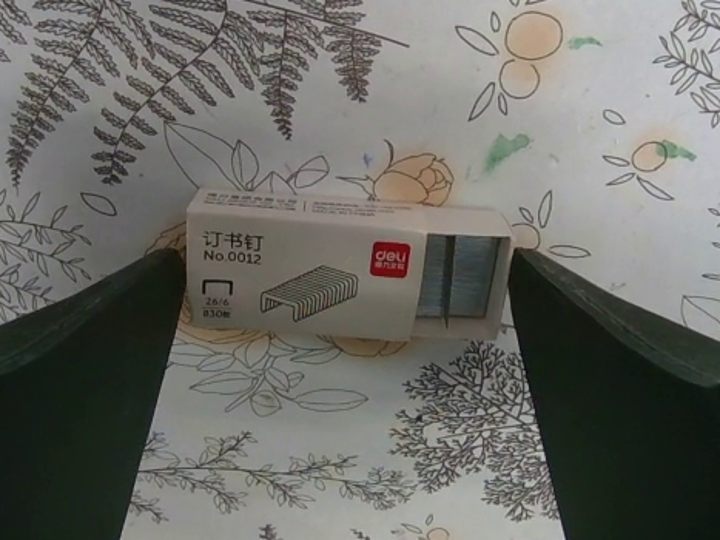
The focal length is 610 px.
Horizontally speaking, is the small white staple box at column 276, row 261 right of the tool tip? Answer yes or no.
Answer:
no
